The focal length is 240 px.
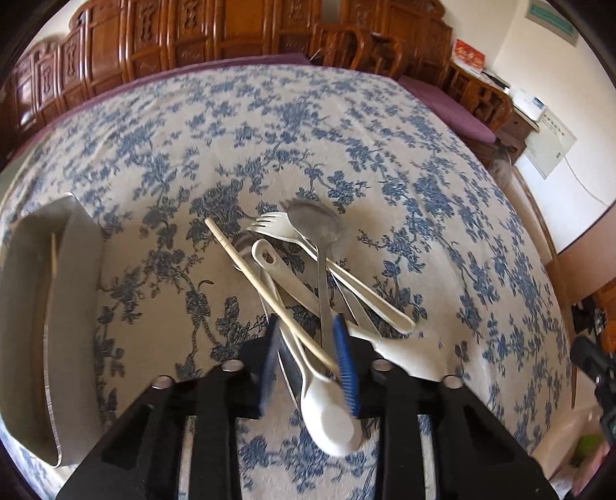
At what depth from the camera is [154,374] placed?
0.119 m

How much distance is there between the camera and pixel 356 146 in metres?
0.257

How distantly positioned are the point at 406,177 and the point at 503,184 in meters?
1.567

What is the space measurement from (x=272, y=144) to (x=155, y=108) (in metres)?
0.250

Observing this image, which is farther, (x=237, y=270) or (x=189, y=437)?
(x=237, y=270)

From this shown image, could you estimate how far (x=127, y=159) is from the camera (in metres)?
0.204

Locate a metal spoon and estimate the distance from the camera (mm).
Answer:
(316, 227), 168 mm

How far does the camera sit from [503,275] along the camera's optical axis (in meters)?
0.199

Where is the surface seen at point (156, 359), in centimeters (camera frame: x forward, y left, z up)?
(12.4, 10.0, -6.5)

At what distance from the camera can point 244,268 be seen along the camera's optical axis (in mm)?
148

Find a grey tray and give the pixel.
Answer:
[77,307]

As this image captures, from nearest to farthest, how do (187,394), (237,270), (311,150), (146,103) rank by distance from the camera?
(187,394) < (237,270) < (311,150) < (146,103)

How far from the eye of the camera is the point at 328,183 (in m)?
0.217

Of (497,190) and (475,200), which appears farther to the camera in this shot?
(497,190)

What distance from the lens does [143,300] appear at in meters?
0.141

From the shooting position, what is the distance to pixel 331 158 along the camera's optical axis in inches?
9.33

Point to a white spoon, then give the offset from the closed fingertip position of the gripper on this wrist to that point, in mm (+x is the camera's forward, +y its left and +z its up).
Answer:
[327,419], offset (-20, -12, -53)

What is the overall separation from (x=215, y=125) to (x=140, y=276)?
8.27 inches

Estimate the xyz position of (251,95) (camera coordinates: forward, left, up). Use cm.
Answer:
(30.0, 8.9, 26.3)

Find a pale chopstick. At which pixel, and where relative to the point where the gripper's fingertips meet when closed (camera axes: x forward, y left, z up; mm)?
(261, 284), offset (15, 28, 20)

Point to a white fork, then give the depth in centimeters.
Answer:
[277,227], 16.3 centimeters

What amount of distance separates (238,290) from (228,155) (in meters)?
0.150
